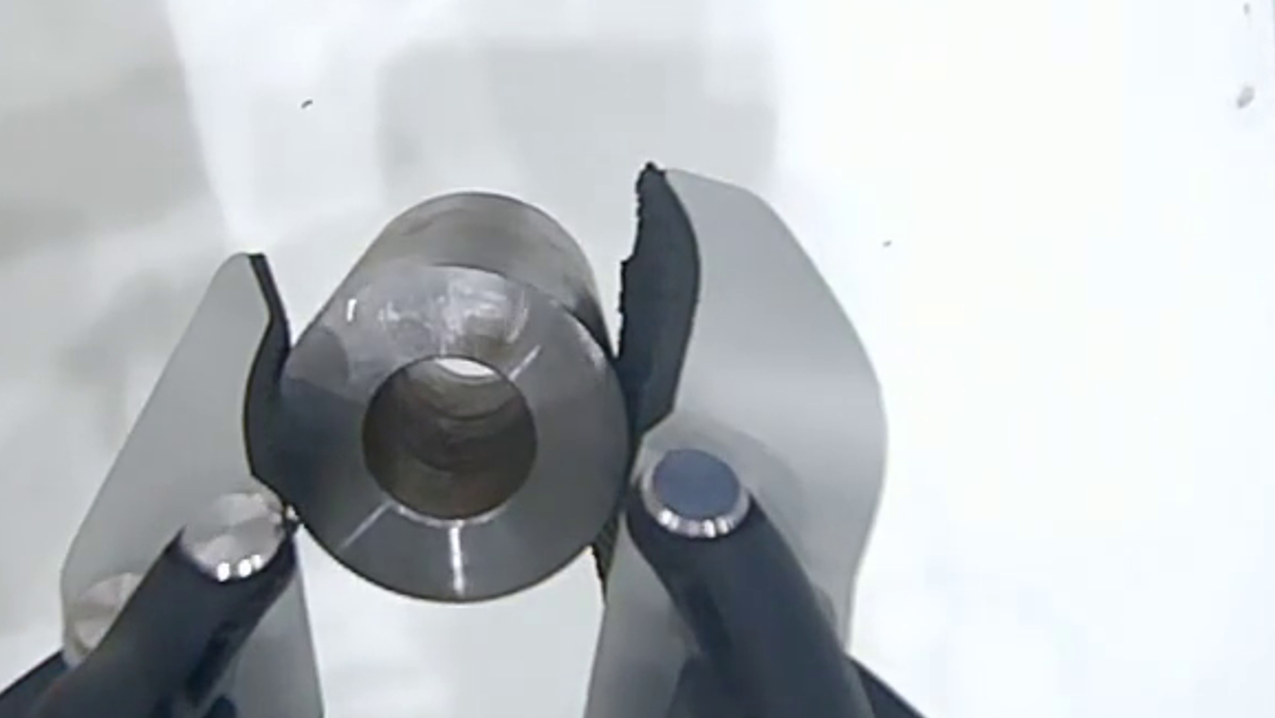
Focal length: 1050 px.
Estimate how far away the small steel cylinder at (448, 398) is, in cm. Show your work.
Actual size ≈ 3.4 cm
Opposite edges: (280, 409), (616, 388)
Apparent size = √((616 - 280)² + (409 - 388)²) = 337 px
Depth = focal length · actual size / apparent size = 1050 · 3.4 / 337 = 10.6 cm
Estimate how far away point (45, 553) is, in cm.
21.3
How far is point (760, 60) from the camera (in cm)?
19.1
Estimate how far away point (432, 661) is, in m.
0.213
